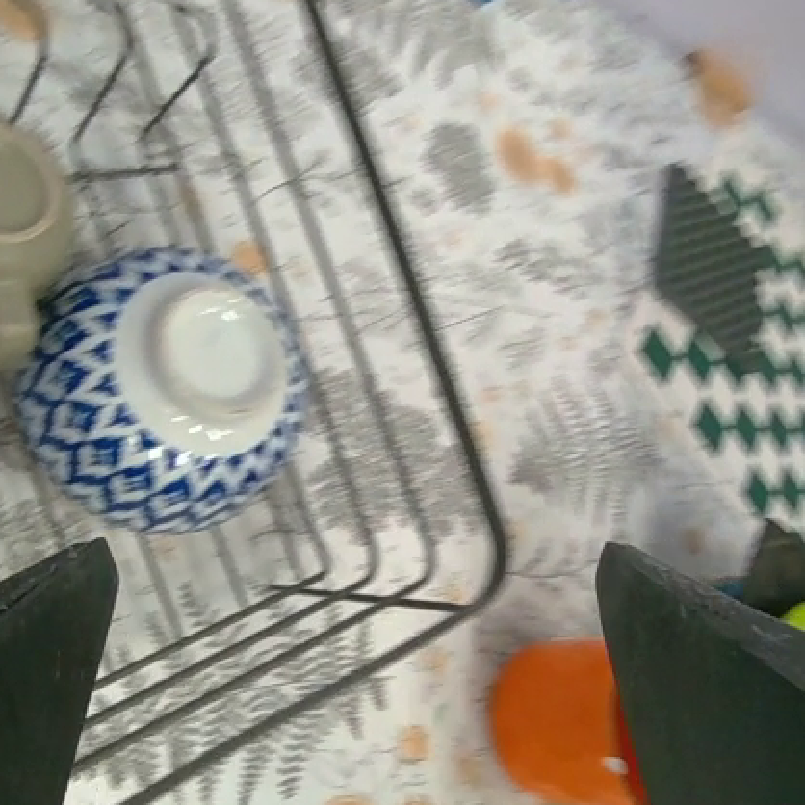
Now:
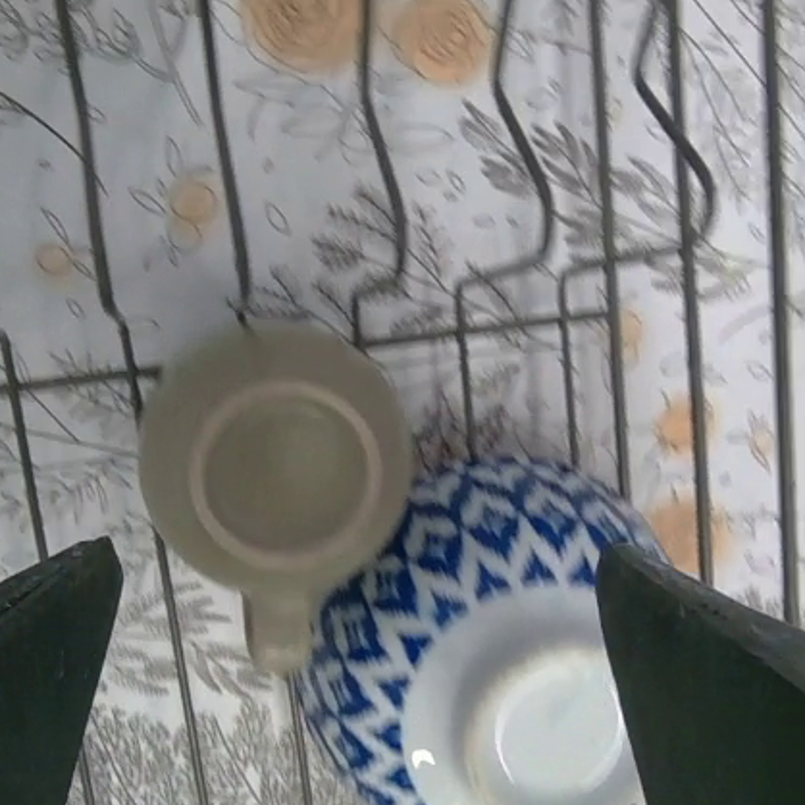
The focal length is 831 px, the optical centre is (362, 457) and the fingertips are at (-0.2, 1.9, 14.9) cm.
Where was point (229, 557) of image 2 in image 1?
out of view
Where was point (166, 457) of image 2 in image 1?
out of view
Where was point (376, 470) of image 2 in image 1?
[53, 189]
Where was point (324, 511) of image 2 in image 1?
[24, 209]
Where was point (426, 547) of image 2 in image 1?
[96, 273]
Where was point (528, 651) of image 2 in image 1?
[181, 297]
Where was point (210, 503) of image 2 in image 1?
out of view
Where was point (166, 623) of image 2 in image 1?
out of view
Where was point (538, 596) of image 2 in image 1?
[177, 275]
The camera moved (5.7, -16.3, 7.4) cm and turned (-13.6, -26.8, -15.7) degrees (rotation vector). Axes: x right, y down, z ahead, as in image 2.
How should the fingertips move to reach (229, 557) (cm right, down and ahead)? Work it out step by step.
Match in image 1: out of view, so can't triangulate
Depth ≈ 17.4 cm
Right of the camera = (x - centre x) * depth / focal length = (229 - 362) * 17.4 / 831 = -2.8 cm
Down from the camera = (y - centre y) * depth / focal length = (557 - 457) * 17.4 / 831 = 2.1 cm
Offset = (right, down, depth) - fingertips = (-2.8, 2.1, 17.4) - (-0.2, 1.9, 14.9) = (-2.6, 0.2, 2.5) cm
Between the fingers? no
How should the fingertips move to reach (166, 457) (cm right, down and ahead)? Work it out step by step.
Match in image 1: out of view, so can't triangulate
Depth ≈ 17.3 cm
Right of the camera = (x - centre x) * depth / focal length = (166 - 362) * 17.3 / 831 = -4.1 cm
Down from the camera = (y - centre y) * depth / focal length = (457 - 457) * 17.3 / 831 = 0.0 cm
Offset = (right, down, depth) - fingertips = (-4.1, 0.0, 17.3) - (-0.2, 1.9, 14.9) = (-3.9, -1.9, 2.4) cm
Between the fingers? no
